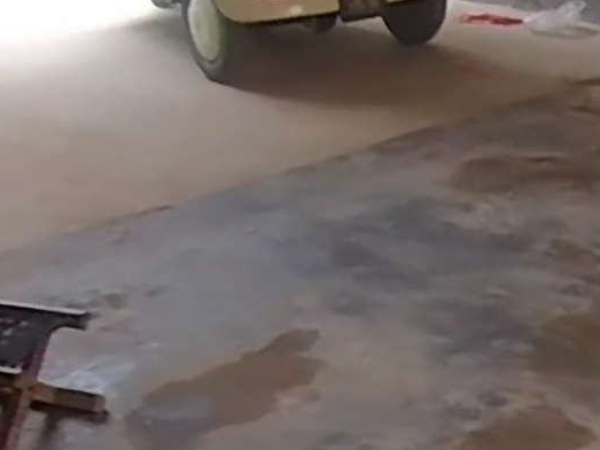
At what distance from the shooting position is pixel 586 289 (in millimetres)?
1860

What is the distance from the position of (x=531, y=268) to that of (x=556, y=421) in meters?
0.530

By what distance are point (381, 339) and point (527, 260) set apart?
44.8 cm

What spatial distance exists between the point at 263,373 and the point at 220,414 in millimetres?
135

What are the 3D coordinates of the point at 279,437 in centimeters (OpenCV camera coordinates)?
(-3.5, 36.4, 157.7)

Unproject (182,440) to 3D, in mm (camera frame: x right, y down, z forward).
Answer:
(-198, 367, 1585)

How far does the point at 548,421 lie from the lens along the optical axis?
1497mm

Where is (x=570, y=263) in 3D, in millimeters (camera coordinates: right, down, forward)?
(596, 84, 1981)

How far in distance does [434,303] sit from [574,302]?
285 millimetres

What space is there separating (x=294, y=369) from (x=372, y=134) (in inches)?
47.98

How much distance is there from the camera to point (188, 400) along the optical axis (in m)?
1.682

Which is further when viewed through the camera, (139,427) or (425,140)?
(425,140)

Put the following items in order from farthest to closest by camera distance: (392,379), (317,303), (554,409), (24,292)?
(24,292)
(317,303)
(392,379)
(554,409)

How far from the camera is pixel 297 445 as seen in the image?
1559 millimetres

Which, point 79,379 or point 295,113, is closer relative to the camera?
point 79,379

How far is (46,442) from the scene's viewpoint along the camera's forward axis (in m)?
1.597

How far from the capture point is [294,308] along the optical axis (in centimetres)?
186.9

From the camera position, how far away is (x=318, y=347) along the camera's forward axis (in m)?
1.799

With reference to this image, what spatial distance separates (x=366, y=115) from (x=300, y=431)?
154.1 centimetres

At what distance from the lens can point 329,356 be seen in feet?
5.769

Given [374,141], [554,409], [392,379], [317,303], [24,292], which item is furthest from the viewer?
[374,141]

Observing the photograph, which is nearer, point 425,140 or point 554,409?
point 554,409

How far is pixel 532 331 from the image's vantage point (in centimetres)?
175.0
